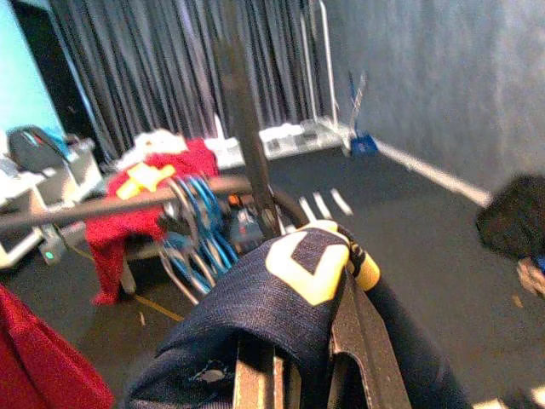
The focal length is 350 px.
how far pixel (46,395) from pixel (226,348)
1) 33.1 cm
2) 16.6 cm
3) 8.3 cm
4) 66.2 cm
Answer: 4)
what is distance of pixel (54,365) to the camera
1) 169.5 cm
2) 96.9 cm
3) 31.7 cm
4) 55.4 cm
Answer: 4)
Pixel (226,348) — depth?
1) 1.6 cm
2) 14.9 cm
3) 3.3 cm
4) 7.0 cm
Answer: 4)
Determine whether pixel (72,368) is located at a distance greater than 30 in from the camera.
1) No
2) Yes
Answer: 1)
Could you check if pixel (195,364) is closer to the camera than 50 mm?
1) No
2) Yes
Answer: 1)
